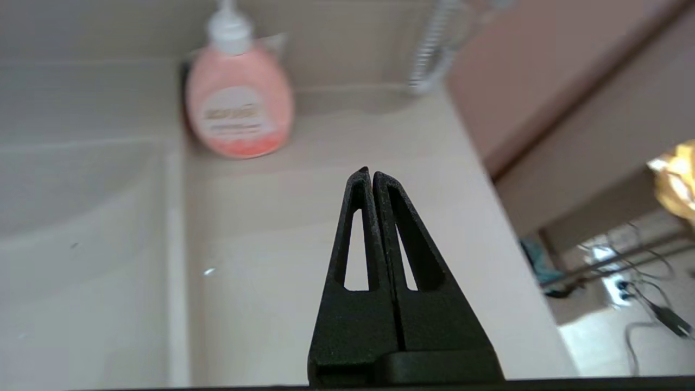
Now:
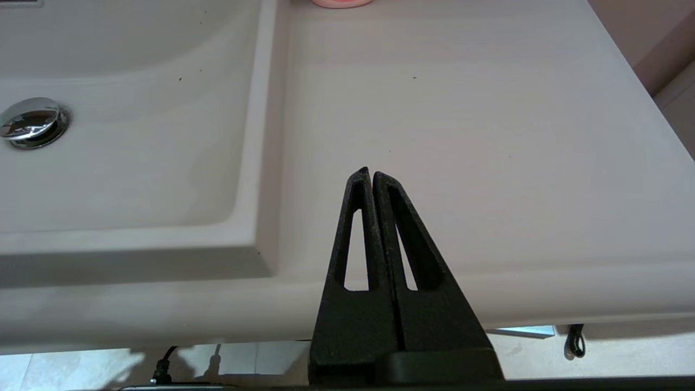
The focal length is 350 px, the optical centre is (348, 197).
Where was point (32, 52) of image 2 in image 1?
out of view
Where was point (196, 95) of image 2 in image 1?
[97, 270]
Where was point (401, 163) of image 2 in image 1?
hidden
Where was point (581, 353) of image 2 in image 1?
hidden
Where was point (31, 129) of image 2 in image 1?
out of view
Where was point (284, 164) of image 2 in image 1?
[209, 372]
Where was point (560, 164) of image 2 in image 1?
hidden
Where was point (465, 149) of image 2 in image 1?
hidden
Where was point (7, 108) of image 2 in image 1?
out of view
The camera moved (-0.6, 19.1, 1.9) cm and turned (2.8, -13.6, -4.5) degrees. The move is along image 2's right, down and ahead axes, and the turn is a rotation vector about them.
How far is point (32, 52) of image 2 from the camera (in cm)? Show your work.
Match in image 1: out of view, so can't triangulate
Estimated depth ≈ 40.9 cm
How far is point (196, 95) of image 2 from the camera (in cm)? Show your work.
Match in image 1: (97, 270)
Lens distortion: small
With the camera's turn undone = (97, 270) rotated by (-2.8, 13.6, 4.5) degrees = (200, 263)
Parallax in y = 263 - 95 = 168 px
Pixels from centre = 263 - 197 = 66 px
Depth = (focal length × move down - pixels from centre × move ahead) / parallax = (350 × 19.1 - 66 × 1.9) / 168 = (6685 - 125.4) / 168 = 6559.6 / 168 = 39.0 cm
